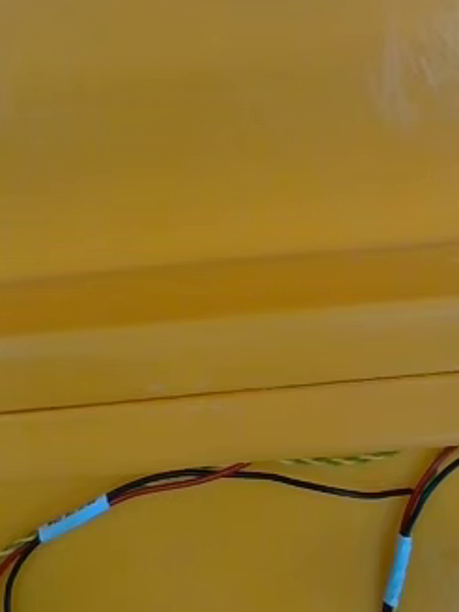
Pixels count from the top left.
camera-to-pixel (456,32) distance: 7.8 in.
range pixel (340,277) to pixel (168,566): 4.0 in.
pixel (344,588) camera range: 8.6 in.
